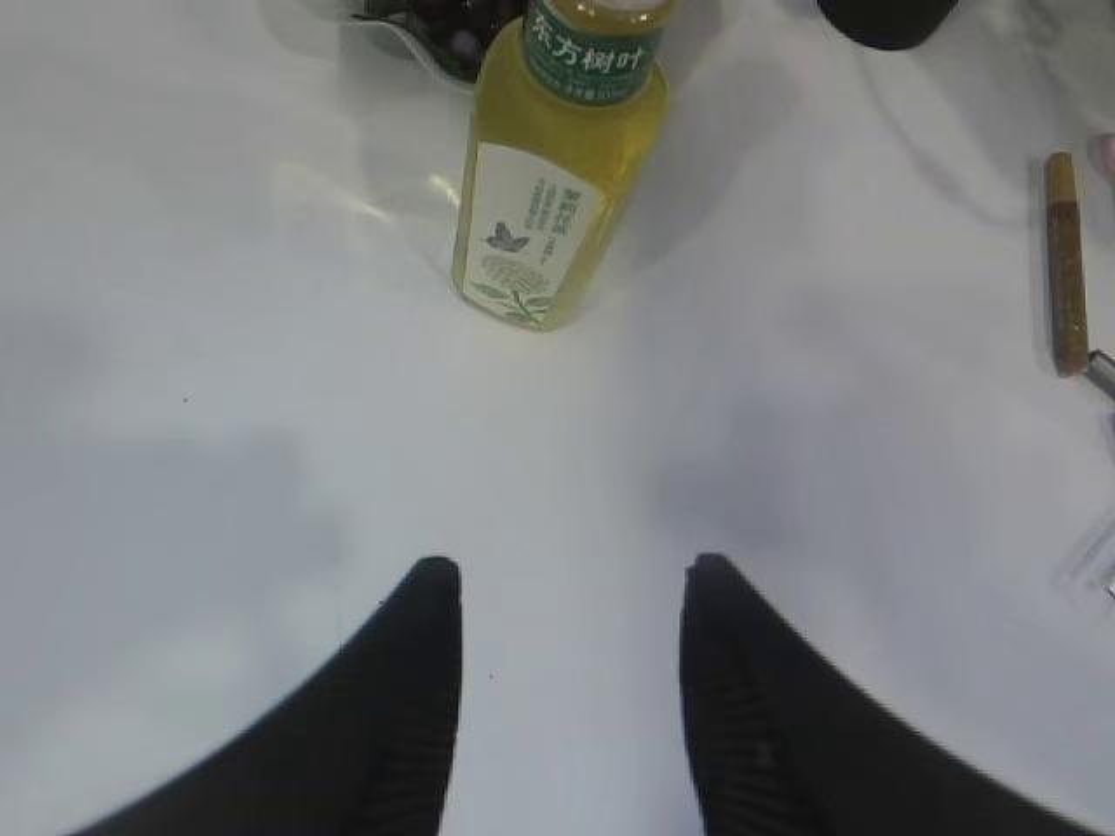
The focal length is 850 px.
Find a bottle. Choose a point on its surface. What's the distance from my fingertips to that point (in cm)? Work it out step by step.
Where the fingertips would meet: at (574, 615), depth ≈ 12.0 cm
Bottle: at (558, 175), depth ≈ 27.7 cm
Forward = object depth − fingertip depth = 27.7 − 12.0 = 15.7 cm
Right of the fingertips ≈ -0.2 cm
Down from the fingertips ≈ -10.1 cm
Distance = √(forward² + right² + down²) = √(15.7² + (-0.2)² + (-10.1)²) = 18.7 cm
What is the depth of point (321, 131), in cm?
40.6
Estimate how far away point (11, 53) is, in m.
0.392
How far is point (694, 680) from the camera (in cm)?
11.2
